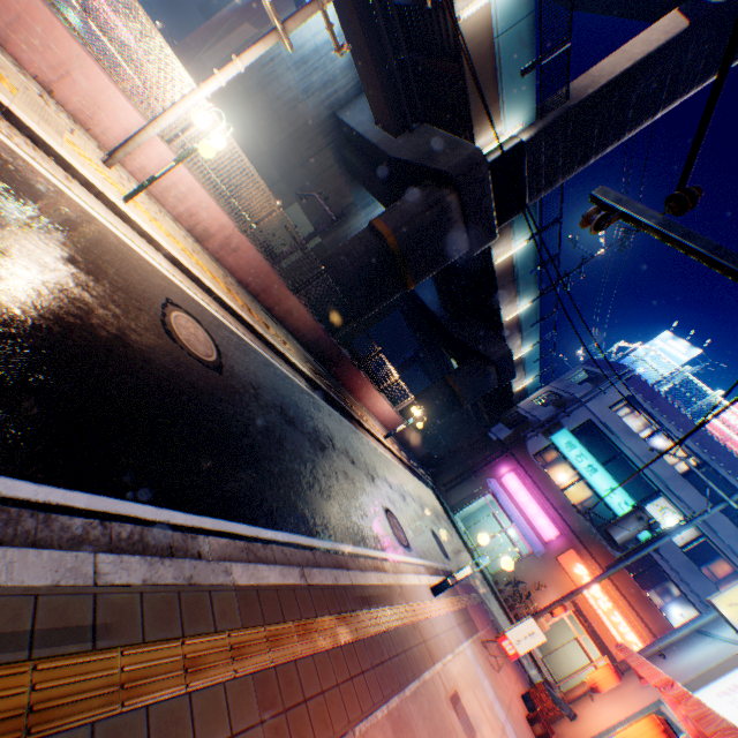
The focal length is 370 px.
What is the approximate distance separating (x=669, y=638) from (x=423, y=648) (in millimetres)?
10024

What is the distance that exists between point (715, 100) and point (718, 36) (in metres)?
20.0

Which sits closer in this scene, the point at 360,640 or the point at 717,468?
the point at 360,640

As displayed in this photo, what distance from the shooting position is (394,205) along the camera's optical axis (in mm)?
14359

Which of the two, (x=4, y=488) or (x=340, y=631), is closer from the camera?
(x=4, y=488)

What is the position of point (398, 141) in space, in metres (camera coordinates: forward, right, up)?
(15.40, 1.23, 9.50)

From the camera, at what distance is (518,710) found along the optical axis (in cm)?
997

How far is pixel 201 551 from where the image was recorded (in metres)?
3.69

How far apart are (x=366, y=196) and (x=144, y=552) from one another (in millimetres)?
23061

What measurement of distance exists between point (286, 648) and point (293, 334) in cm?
1028

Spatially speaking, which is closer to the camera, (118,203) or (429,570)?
(118,203)

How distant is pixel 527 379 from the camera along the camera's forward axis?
30297 millimetres

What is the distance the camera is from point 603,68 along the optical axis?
13688 millimetres

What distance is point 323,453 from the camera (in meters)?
9.03

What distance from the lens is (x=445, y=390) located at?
2511 centimetres

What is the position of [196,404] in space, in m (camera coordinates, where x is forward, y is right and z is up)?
(5.28, -2.47, -0.50)

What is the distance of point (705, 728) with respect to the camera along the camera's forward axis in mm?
4719

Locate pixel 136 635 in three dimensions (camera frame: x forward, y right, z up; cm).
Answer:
(248, -156, -179)

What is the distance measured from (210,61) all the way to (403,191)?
12571mm

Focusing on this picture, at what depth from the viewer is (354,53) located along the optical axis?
14188 mm

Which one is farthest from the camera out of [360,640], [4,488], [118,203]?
[118,203]

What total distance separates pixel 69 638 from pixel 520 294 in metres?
22.6

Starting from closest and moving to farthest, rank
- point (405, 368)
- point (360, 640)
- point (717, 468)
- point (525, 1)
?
point (360, 640) < point (525, 1) < point (717, 468) < point (405, 368)
